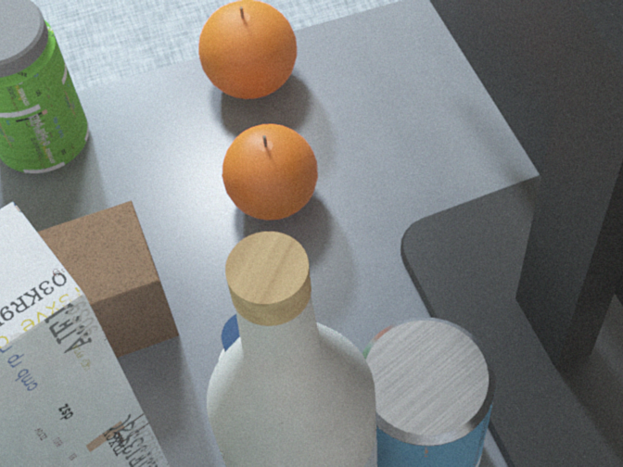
Identify whichever of the bottle near x=287, y=371 and the can near x=430, y=394 lies farther from the camera.
Answer:
The can
Identify whichever of the point at x=96, y=374 and the point at x=244, y=168 lies farther from the camera.
Answer:
The point at x=244, y=168
Identify whichever of the point at x=466, y=84 and the point at x=607, y=319 lies farther from the camera.
Answer:
The point at x=466, y=84
Identify whichever of the point at x=275, y=324 and the point at x=154, y=233 lies farther from the camera.
Answer:
The point at x=154, y=233
Let me know the depth of the jar near x=18, y=83.
Answer:
~69.8 cm
How far off is the point at x=85, y=187 from whoever took this picture?
Answer:
~77.6 cm
Roughly how far is the can near x=430, y=394 from the jar near x=18, y=83 in the actual scene?
Answer:
~34.3 cm
Roughly how far is the bottle near x=287, y=371 from the point at x=96, y=374 in the actual scene?
Answer:
~9.5 cm
